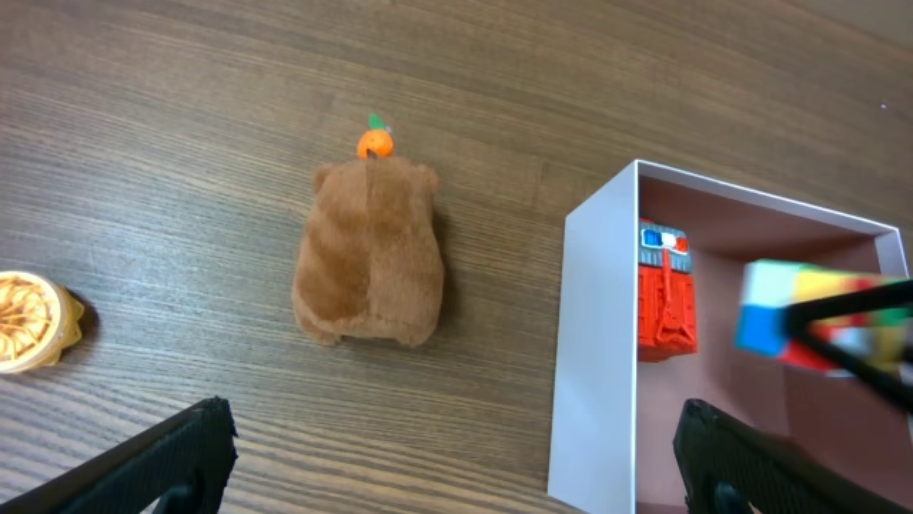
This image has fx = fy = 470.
Side to side, the width of the brown plush is about 2.7 inches.
The camera sees the brown plush at a depth of 8.6 inches.
